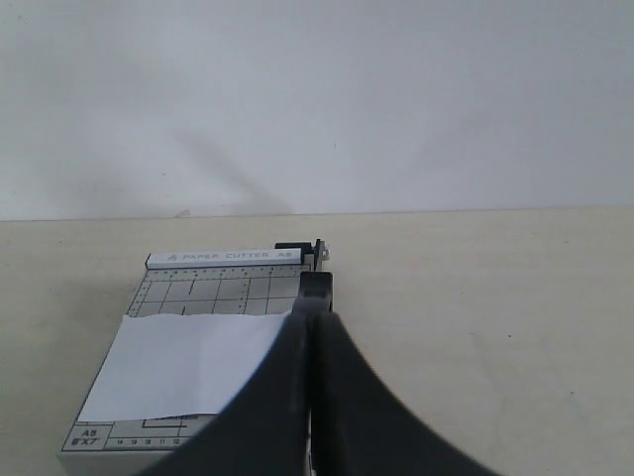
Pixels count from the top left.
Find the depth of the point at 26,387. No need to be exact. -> 44 centimetres.
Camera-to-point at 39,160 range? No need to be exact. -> 64 centimetres.
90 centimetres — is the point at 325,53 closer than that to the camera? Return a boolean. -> True
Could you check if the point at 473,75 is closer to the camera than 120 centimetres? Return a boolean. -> True
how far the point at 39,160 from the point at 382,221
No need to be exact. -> 45 centimetres.
